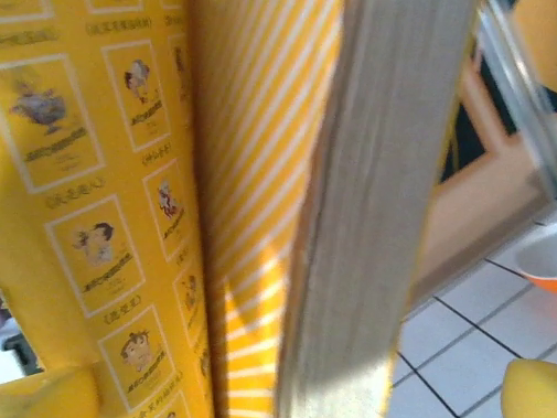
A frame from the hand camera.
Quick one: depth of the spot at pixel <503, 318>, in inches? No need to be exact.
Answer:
Around 21in.
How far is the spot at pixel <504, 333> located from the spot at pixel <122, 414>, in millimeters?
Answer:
Estimated: 542mm.
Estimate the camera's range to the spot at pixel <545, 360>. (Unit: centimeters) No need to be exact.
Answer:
The camera is 46cm from the spot at pixel <545, 360>.
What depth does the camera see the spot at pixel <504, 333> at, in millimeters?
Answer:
About 524mm from the camera.
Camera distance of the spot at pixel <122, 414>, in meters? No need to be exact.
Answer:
Maybe 0.10m.
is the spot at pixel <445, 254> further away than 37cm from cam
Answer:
yes
